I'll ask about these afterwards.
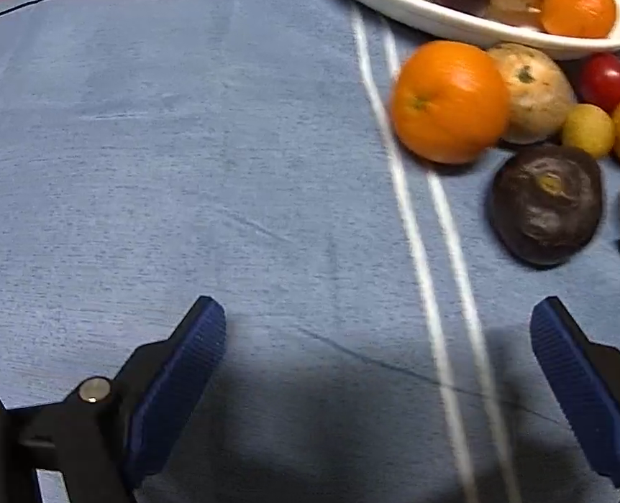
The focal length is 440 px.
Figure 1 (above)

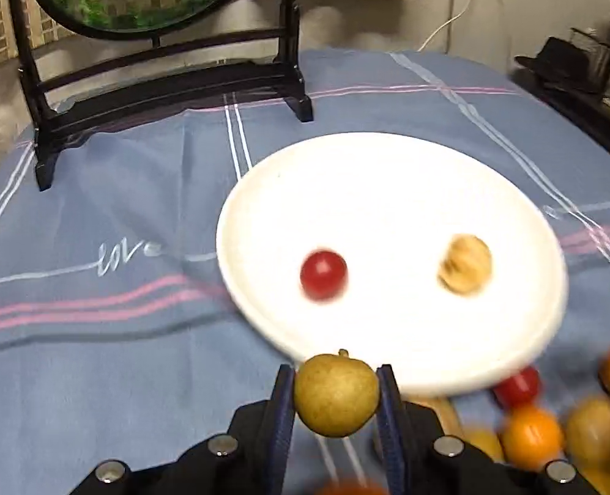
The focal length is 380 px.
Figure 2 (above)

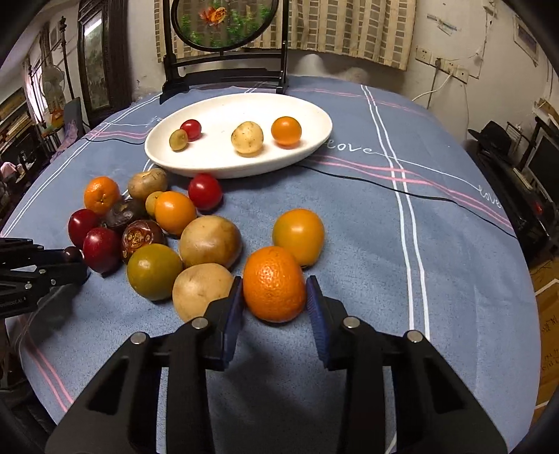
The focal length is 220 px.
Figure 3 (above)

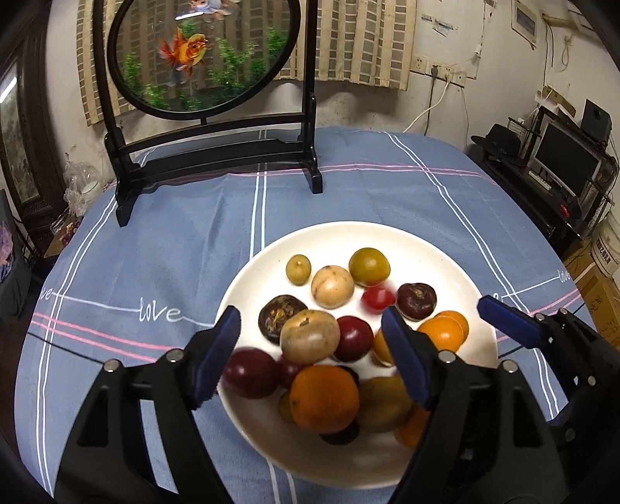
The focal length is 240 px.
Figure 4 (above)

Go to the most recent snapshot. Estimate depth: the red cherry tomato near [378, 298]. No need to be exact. It's about 0.20 m away.
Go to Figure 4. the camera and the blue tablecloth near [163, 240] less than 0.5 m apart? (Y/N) Y.
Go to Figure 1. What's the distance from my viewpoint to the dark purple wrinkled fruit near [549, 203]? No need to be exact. The depth is 0.13 m.
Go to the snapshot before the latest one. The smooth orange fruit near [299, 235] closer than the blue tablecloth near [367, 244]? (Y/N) Y.
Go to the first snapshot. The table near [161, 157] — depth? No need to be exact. It's 0.16 m away.
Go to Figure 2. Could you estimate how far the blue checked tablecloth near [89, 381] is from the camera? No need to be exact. 0.20 m or so.
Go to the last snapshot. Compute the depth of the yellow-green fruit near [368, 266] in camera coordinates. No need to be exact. The depth is 0.22 m.
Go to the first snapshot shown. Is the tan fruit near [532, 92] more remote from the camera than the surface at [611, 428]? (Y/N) Y.
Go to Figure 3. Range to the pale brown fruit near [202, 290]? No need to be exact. Roughly 0.11 m from the viewpoint.
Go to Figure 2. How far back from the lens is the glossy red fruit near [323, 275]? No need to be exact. Its depth is about 0.23 m.
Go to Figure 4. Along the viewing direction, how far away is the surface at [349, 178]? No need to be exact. 0.39 m.
